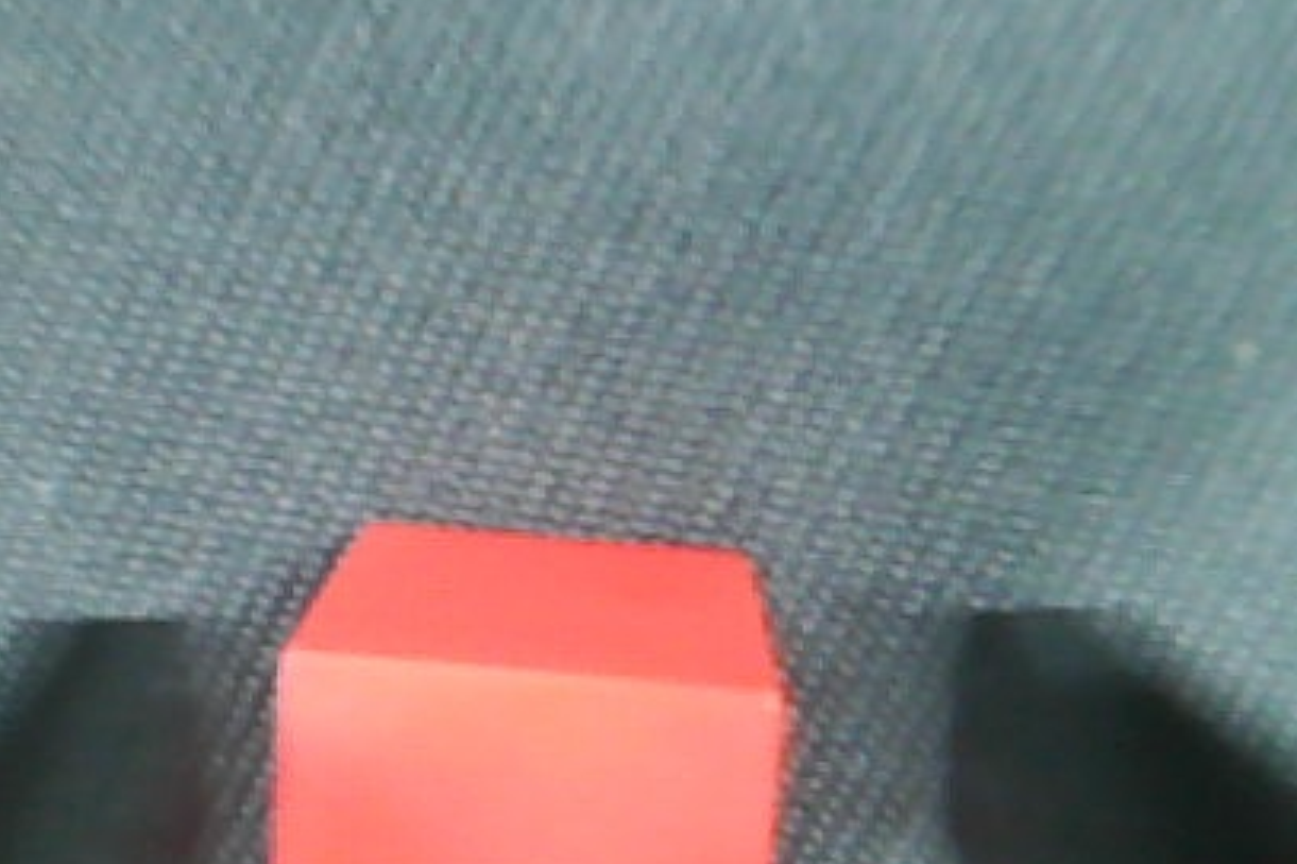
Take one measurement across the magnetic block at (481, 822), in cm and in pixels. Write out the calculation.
Actual span ≈ 3.4 cm
Edges: (272, 812), (775, 838)
Apparent span = √((775 - 272)² + (838 - 812)²) = 504 px
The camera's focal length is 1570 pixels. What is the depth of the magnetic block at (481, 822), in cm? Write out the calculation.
Depth = focal length × actual span / apparent span = 1570 × 3.4 / 504 = 10.6 cm
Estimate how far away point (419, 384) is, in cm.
13.6
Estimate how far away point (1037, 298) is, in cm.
13.3
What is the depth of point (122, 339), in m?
0.136
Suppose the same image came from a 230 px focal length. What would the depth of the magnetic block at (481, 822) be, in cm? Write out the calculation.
Depth = focal length × actual span / apparent span = 230 × 3.4 / 504 = 1.6 cm
